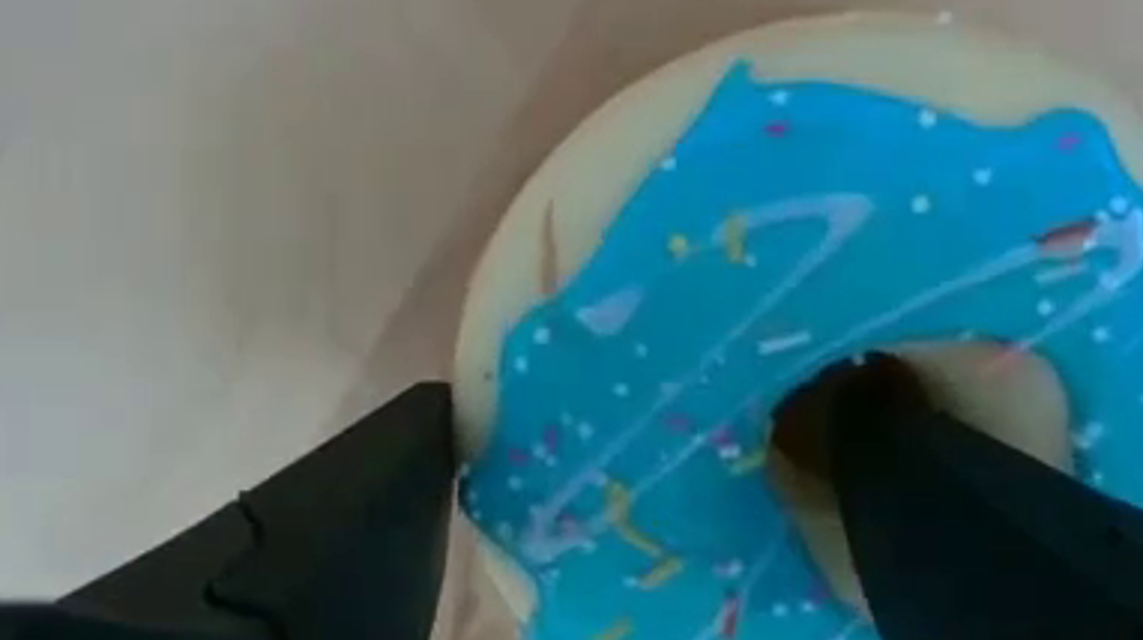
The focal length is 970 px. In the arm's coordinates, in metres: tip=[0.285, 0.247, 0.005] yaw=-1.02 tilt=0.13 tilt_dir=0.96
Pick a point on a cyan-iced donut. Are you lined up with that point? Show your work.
Cyan-iced donut: pixel (713, 497)
Going straight down, the gripper lands at: (653, 430)
Offset right in the image ≈ 0.006 m
Offset up in the image ≈ 0.000 m
Image right, in the arm's axes = (cos(yaw), sin(yaw)) = (cos(-1.02), sin(-1.02)) = (0.523, -0.852)
Image up, in the arm's axes = (-sin(yaw), cos(yaw)) = (0.852, 0.523)
Move = offset right · image right + offset up · image up = 0.006 · (0.523, -0.852) + 0.000 · (0.852, 0.523) = (0.003, -0.005) m
New position = tip + move = (0.285, 0.247) + (0.003, -0.005) = (0.288, 0.242) m
Length of the move = √(0.003² + (-0.005)²) = 0.006 m
Lined up (within 0.02 m)? 0.006 < 0.02, so yes
